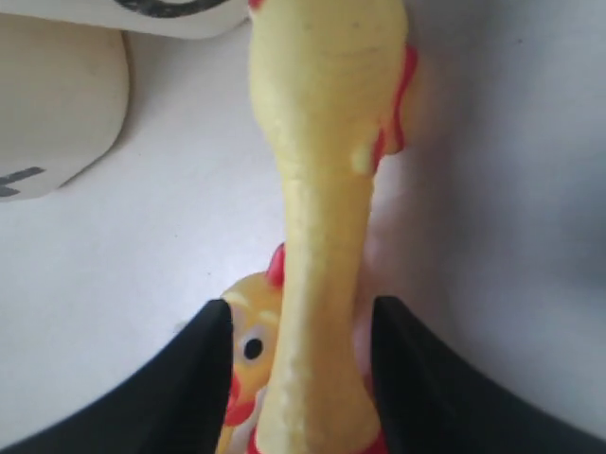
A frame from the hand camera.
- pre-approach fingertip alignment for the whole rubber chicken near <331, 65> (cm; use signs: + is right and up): [0.8, 6.4]
